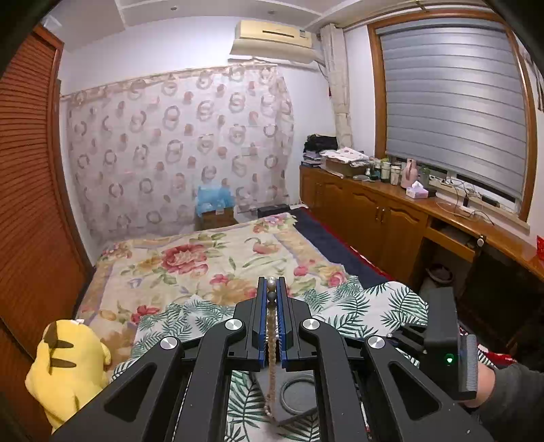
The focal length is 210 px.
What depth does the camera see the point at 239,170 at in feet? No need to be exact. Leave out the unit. 7
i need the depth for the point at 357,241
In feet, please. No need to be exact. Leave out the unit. 6
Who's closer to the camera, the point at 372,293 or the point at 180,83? point at 372,293
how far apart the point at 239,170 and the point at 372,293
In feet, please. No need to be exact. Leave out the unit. 6
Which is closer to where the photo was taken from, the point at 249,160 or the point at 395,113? point at 395,113
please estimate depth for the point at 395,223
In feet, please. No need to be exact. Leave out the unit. 4
